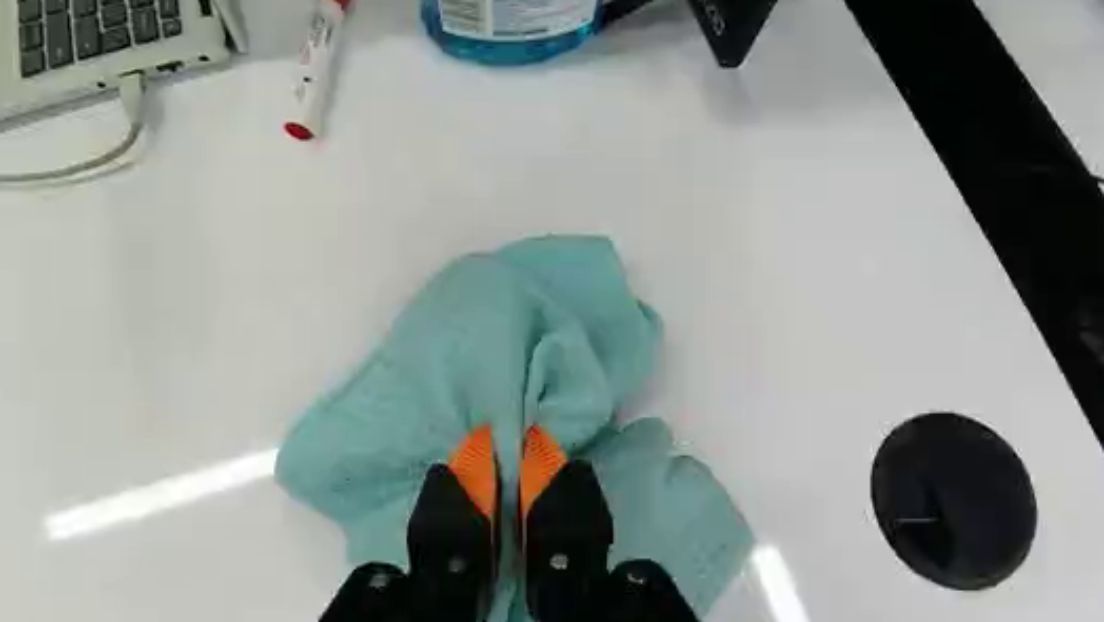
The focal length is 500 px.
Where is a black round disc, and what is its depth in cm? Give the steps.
Location: (951, 494)
Edge pixels: (889, 436), (1018, 566)
Size in the image = √((1018 - 889)² + (566 - 436)²) = 183 px
True size ≈ 9.1 cm
Distance from the camera = focal length × true size / size in the image = 500 × 9.1 / 183 = 24.9 cm
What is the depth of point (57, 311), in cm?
27.1
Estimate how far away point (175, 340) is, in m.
0.273
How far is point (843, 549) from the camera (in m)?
0.256
